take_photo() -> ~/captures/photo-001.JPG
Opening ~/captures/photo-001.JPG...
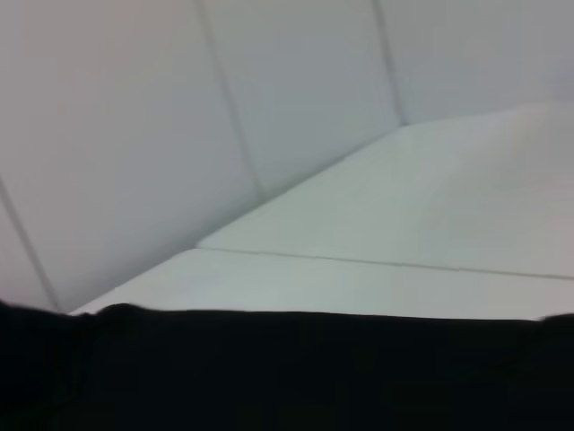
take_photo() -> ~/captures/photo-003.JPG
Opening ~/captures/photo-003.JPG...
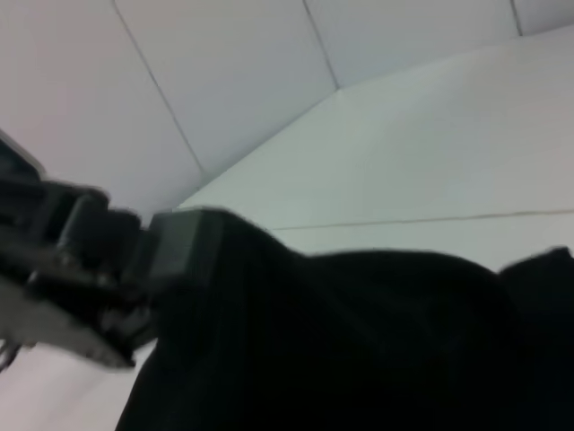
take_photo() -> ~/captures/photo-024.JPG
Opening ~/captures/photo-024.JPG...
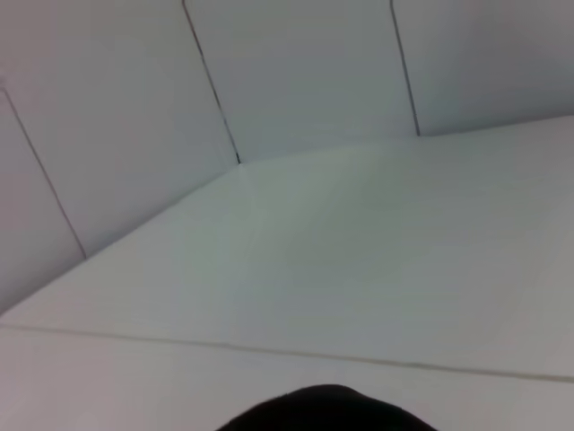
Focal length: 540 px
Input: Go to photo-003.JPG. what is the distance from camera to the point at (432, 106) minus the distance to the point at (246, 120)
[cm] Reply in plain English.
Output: Approximately -26.8 cm.
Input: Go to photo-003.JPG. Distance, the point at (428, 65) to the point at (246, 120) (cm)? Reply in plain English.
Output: Somewhere around 36.1 cm.
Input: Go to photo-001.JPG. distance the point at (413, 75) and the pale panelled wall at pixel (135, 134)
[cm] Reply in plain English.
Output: Looks like 59.8 cm.
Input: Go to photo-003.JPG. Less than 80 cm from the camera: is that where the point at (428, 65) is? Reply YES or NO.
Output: NO
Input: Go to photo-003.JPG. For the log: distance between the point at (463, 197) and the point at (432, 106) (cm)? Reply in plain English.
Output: Looks like 34.2 cm.
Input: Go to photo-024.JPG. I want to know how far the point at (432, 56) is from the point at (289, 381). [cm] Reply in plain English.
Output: I'd say 62.9 cm.
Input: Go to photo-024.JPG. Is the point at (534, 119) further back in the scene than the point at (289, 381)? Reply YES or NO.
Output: YES
